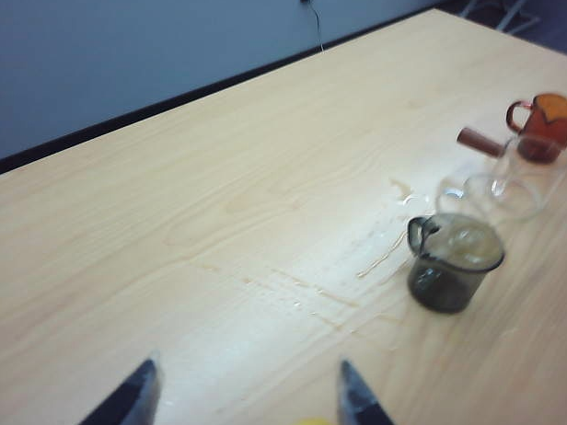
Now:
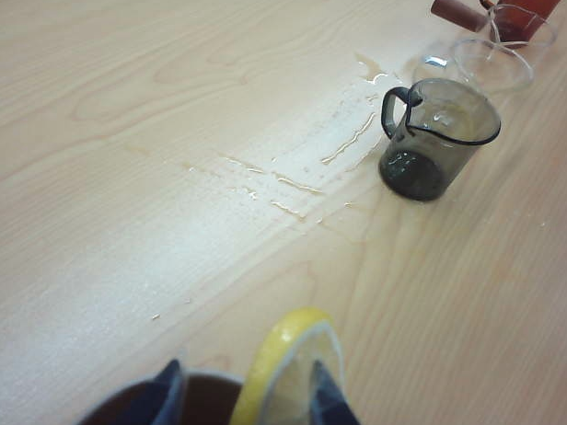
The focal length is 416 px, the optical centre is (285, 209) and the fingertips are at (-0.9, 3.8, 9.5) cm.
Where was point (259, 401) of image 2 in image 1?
out of view
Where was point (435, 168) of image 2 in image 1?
[457, 285]
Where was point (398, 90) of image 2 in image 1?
[417, 220]
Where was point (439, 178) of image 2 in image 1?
[461, 292]
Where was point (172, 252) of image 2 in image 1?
[233, 355]
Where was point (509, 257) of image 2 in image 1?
[529, 367]
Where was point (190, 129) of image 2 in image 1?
[252, 249]
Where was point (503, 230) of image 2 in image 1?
[524, 341]
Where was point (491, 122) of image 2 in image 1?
[498, 249]
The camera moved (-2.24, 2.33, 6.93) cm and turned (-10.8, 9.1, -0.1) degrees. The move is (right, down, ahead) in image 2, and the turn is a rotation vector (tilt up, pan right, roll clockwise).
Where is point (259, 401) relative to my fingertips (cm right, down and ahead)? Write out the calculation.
Match in image 1: out of view, so can't triangulate
Depth by eye: about 9.9 cm
Right of the camera = (x - centre x) * depth / focal length = (259 - 285) * 9.9 / 416 = -0.6 cm
Down from the camera = (y - centre y) * depth / focal length = (401 - 209) * 9.9 / 416 = 4.6 cm
Offset = (right, down, depth) - fingertips = (-0.6, 4.6, 9.9) - (-0.9, 3.8, 9.5) = (0.3, 0.8, 0.4) cm
Between the fingers? yes
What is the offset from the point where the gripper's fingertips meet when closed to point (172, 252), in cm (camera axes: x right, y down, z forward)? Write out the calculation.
Match in image 1: (233, 355)
Lens distortion: small
With the camera's turn undone = (233, 355) rotated by (10.8, -9.1, 0.1) degrees = (168, 274)
Shift in y = 274 - 252 = 22 px
Pixels from centre = 274 - 209 = 65 px
Depth = (focal length * move down - pixels from centre * move ahead) / shift = (416 * 2.33 - 65 * 6.93) / 22 = (969.28 - 450.45) / 22 = 518.83 / 22 = 23.6 cm
Right of the camera = (x - centre x) * depth / focal length = (172 - 285) * 23.6 / 416 = -6.4 cm
Down from the camera = (y - centre y) * depth / focal length = (252 - 209) * 23.6 / 416 = 2.4 cm
Offset = (right, down, depth) - fingertips = (-6.4, 2.4, 23.6) - (-0.9, 3.8, 9.5) = (-5.5, -1.4, 14.1) cm
Between the fingers? no
